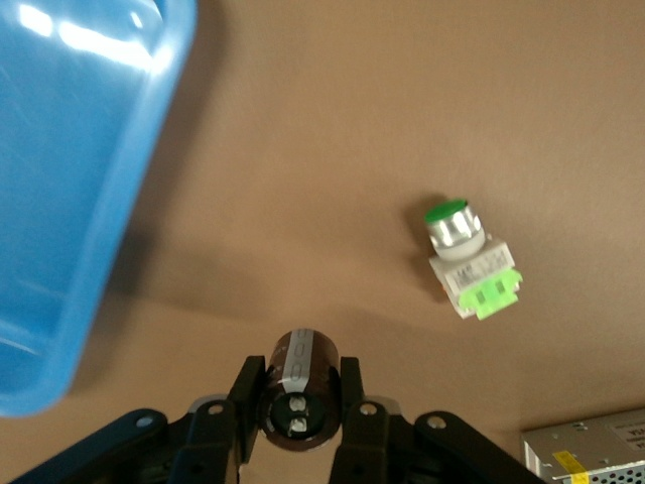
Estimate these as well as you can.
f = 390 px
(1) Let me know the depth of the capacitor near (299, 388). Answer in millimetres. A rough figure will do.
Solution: 137 millimetres from the camera.
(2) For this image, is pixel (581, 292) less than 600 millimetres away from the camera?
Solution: Yes
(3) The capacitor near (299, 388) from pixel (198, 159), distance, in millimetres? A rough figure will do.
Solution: roughly 139 millimetres
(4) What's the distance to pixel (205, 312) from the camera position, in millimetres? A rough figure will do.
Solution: The camera is 237 millimetres from pixel (205, 312).
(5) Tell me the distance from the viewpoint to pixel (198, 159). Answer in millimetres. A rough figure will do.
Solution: 214 millimetres, roughly.
